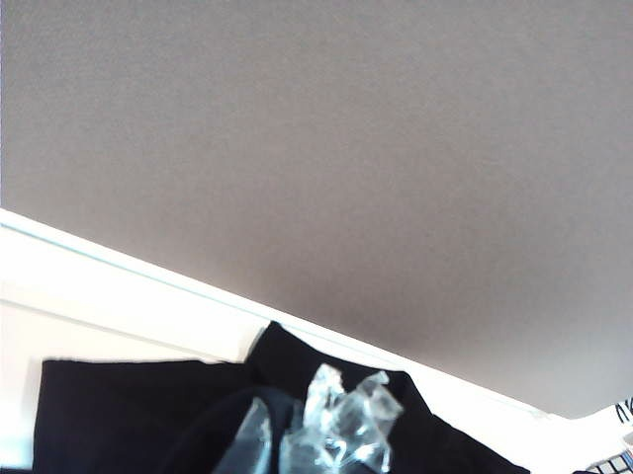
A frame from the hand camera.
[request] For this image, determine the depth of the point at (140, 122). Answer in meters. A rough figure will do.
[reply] 0.24 meters
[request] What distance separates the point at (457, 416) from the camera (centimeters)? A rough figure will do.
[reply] 49 centimeters
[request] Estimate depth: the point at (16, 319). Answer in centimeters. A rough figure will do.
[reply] 23 centimeters
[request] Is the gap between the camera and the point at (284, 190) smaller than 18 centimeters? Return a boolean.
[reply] false
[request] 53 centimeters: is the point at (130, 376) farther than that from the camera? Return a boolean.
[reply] false
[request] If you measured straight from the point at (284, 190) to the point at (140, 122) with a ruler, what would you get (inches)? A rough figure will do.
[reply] 4 inches
